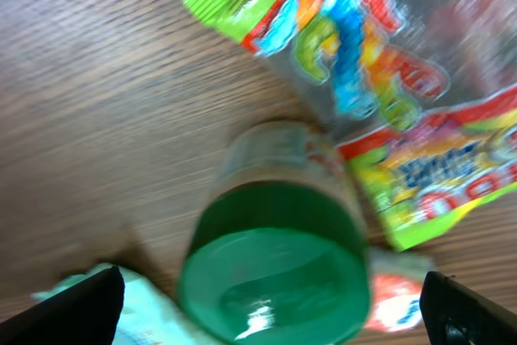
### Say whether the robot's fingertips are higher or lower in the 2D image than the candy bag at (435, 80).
The robot's fingertips are lower in the 2D image.

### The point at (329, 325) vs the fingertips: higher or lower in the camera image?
The point at (329, 325) is lower in the camera image.

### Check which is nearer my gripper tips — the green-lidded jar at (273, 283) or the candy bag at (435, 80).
Comparing distances from the fingertips to the green-lidded jar at (273, 283) and to the candy bag at (435, 80), the shorter one belongs to the green-lidded jar.

